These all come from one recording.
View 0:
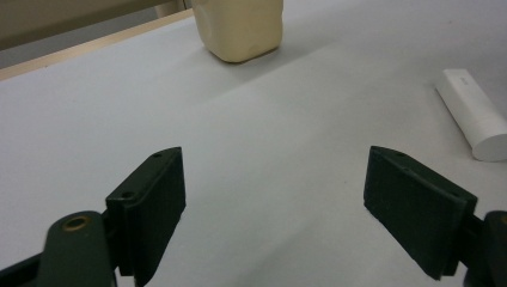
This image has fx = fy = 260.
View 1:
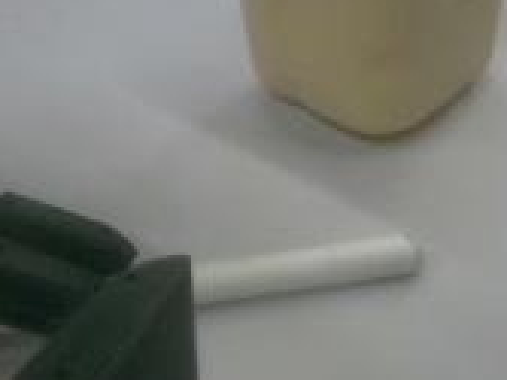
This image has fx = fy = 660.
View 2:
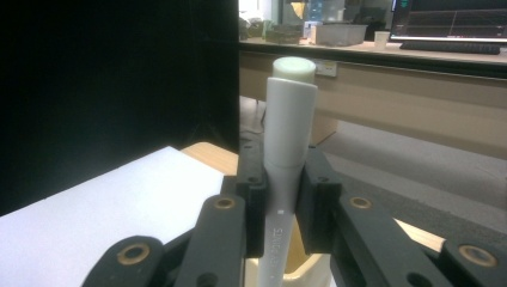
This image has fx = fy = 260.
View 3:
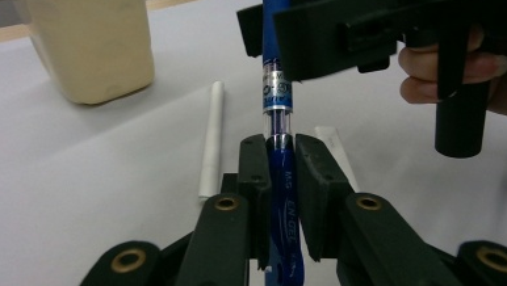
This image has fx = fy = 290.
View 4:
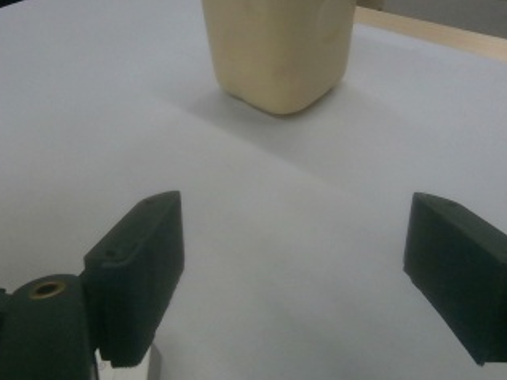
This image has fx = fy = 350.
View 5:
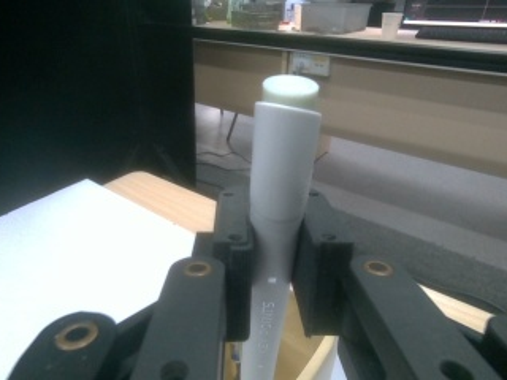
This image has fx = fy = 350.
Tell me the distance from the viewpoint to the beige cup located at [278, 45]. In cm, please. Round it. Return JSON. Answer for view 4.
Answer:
{"answer_cm": 21}
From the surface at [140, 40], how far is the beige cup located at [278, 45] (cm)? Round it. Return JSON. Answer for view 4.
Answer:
{"answer_cm": 21}
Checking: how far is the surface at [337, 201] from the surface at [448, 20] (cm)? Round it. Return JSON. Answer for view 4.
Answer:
{"answer_cm": 214}
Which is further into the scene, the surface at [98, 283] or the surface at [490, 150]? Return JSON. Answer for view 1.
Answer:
{"answer": "surface at [490, 150]"}
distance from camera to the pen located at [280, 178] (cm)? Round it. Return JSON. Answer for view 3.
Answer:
{"answer_cm": 9}
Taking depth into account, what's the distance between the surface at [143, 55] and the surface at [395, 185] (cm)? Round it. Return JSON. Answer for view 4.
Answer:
{"answer_cm": 26}
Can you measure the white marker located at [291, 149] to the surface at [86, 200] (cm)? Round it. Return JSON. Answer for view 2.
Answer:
{"answer_cm": 46}
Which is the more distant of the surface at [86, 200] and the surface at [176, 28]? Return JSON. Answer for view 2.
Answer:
{"answer": "surface at [176, 28]"}
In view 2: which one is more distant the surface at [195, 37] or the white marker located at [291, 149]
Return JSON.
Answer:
{"answer": "surface at [195, 37]"}
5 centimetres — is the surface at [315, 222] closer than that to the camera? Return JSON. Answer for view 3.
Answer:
{"answer": false}
